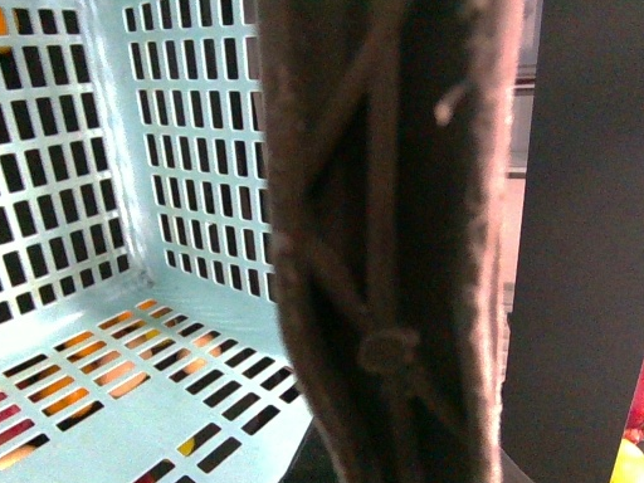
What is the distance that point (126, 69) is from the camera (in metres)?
0.309

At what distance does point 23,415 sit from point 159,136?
0.578 feet

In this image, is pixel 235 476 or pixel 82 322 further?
pixel 82 322

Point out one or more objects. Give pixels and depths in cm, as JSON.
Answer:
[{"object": "slotted basket floor", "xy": [86, 457], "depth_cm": 23.7}]

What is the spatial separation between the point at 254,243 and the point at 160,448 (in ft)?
0.412

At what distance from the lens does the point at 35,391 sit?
277mm

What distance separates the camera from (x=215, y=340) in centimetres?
31.4

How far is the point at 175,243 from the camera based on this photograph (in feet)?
1.118

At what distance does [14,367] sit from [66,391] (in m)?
0.045

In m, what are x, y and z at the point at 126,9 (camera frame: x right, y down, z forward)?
(-0.113, -0.134, 0.293)

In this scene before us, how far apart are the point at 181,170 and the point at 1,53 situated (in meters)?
0.110

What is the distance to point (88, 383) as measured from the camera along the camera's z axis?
282mm

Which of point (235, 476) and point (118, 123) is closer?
point (235, 476)

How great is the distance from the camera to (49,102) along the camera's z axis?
0.293 metres

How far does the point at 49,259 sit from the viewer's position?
31.3 centimetres

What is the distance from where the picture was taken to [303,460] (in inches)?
2.62

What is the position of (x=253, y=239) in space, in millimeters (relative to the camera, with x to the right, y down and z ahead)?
(-42, -1, 307)
